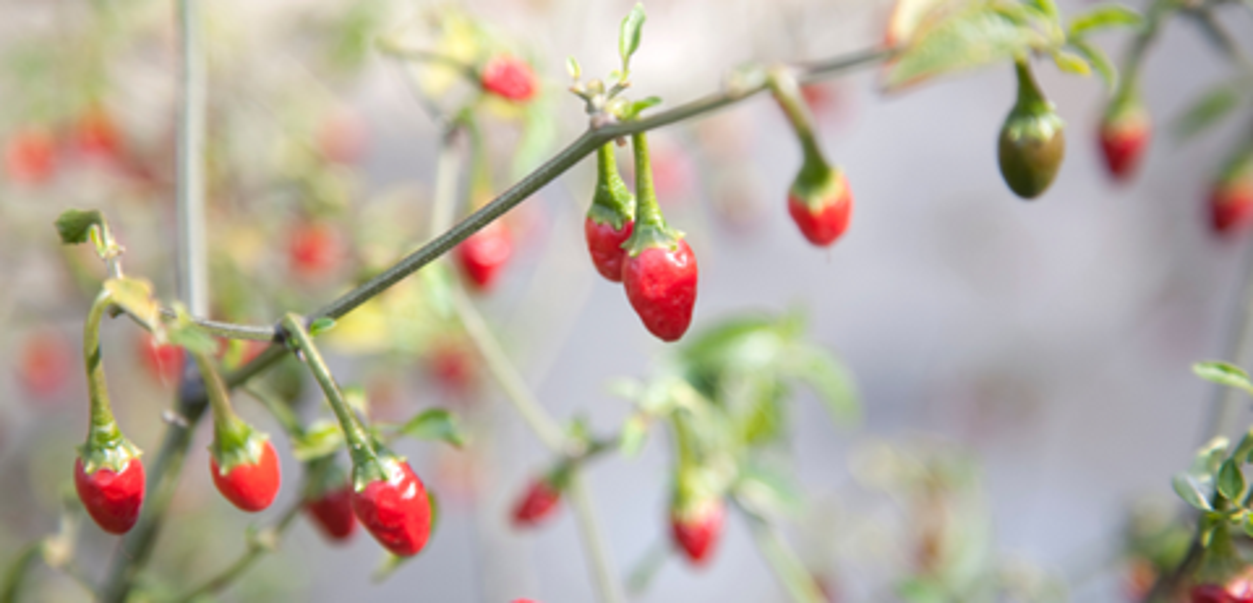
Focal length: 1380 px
Which object has the greater depth, the unripe green pepper located at (1029, 139) or the spot at (1236, 207)? the spot at (1236, 207)
How far back is the spot at (1233, 184) relative to the spot at (251, 484), as seen by the camera? A rough figure will do. Don't use digits. seventy-eight millimetres
Say the depth of the red pepper located at (659, 262). A rough figure will do. Don't use digits. one hundred fifty-one millimetres
Estimate the distance from the camera to the spot at (810, 191). A rough figure will do. Don't use digits. one hundred seventy-two millimetres
Give me the direct distance from the red pepper located at (659, 262) to the unripe green pepper located at (1029, 139). A rough figure will do. Don't use digits. fifty-one millimetres
How long would a straight line from the spot at (1233, 184) to the spot at (1236, 207) be? A rough figure will do. Don't use digits. four millimetres
